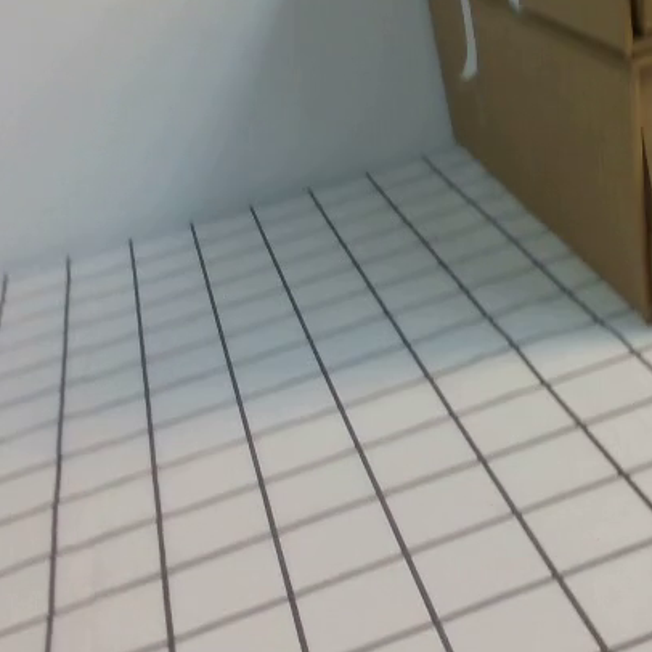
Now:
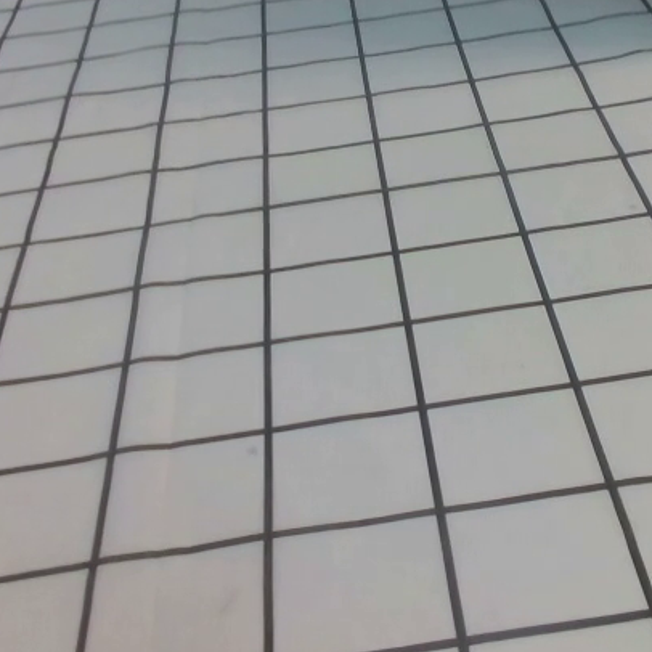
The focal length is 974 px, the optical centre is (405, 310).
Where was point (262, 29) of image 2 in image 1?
[145, 388]
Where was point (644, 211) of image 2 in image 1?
[508, 512]
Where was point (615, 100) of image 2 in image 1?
[469, 406]
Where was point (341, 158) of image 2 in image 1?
[232, 506]
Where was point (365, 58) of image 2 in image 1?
[242, 402]
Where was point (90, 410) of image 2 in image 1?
out of view
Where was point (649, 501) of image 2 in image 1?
out of view
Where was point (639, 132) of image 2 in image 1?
[493, 434]
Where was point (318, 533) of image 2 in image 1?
out of view
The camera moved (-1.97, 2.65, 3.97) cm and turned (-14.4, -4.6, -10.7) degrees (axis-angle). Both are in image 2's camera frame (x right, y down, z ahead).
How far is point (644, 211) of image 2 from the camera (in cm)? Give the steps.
Match in image 1: (508, 512)
Lens distortion: small
Without the rotation = (508, 512) rotated by (14.4, 4.6, 10.7) degrees = (568, 289)
Disparity in y = 289 − 211 = 78 px
Pixels from centre = 289 − 310 = -21 px
Depth = (focal length × move down − pixels from centre × move ahead) ÷ disparity = (974 × 2.65 − (-21) × 3.97) ÷ 78 = (2581.1 − (-83.37)) ÷ 78 = 2664.47 ÷ 78 = 34.2 cm
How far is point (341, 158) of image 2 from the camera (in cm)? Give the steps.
Match in image 1: (232, 506)
Lens distortion: small
Without the rotation = (232, 506) rotated by (14.4, 4.6, 10.7) degrees = (304, 232)
Disparity in y = 232 − 158 = 74 px
Pixels from centre = 232 − 310 = -78 px
Depth = (focal length × move down − pixels from centre × move ahead) ÷ disparity = (974 × 2.65 − (-78) × 3.97) ÷ 74 = (2581.1 − (-309.66)) ÷ 74 = 2890.76 ÷ 74 = 39.1 cm
